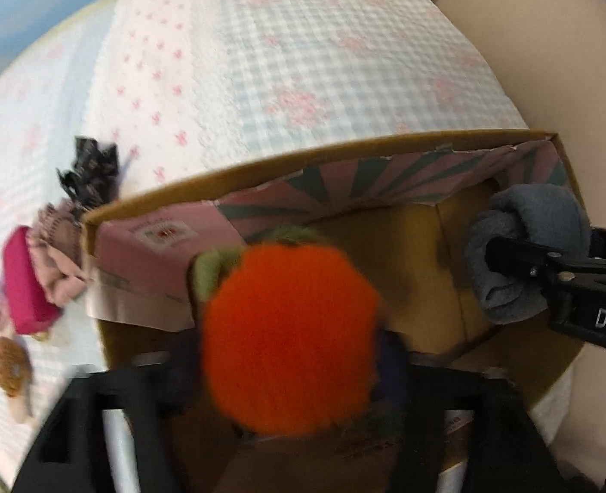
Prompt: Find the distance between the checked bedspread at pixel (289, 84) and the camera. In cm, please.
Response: About 20.5 centimeters.

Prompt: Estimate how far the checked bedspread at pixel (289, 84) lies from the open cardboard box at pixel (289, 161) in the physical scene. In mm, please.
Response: About 157 millimeters.

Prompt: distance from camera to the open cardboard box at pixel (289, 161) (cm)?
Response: About 9.7 centimeters.

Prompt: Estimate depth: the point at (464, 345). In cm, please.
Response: About 18.2 centimeters.

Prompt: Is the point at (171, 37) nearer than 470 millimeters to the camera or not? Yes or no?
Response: Yes.

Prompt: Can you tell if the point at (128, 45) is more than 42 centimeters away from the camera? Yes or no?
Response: No.

